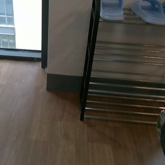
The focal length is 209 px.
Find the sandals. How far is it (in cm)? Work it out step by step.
Location: (149, 11)
Endpoints: (131, 8), (164, 12)
Span in pixels = sqrt((164 - 131)^2 + (12 - 8)^2) = 33 px
Real span ≈ 11.6 cm
Distance from the camera = focal length * real span / span in pixels = 209 * 11.6 / 33 = 73.5 cm
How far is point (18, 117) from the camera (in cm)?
95.9
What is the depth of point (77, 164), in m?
0.771
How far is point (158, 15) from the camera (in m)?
0.727
